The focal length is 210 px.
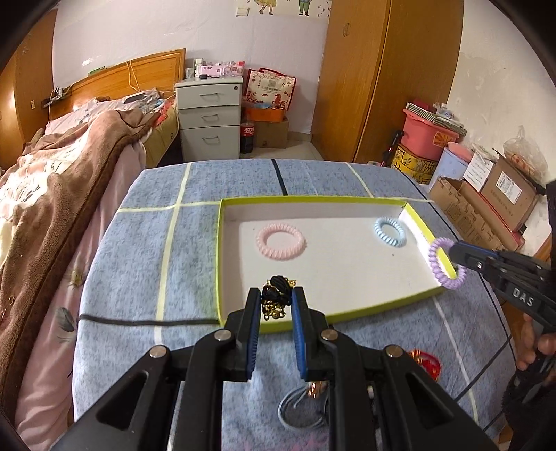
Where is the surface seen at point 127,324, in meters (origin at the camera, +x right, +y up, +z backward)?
(-0.138, -0.080, -0.153)

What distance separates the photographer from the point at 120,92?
101.2 cm

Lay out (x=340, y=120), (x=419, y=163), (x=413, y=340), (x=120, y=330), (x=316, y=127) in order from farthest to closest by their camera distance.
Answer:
(x=316, y=127) → (x=340, y=120) → (x=419, y=163) → (x=413, y=340) → (x=120, y=330)

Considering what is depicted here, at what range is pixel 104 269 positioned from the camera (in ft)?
0.610

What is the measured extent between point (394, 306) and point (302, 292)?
0.129 m

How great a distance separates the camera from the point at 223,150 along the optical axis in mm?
1271

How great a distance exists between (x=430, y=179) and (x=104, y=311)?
1.378 meters

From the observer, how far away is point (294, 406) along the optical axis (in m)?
0.130

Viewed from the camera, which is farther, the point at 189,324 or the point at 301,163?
the point at 301,163

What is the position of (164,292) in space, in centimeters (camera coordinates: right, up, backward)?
(-10.8, -5.3, -18.5)

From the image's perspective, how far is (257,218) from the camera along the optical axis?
0.265m

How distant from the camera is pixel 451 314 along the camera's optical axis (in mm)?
191

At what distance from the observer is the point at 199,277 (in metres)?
0.204

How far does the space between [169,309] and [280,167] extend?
11.43 inches

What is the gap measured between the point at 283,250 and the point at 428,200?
357mm

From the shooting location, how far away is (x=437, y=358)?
147mm
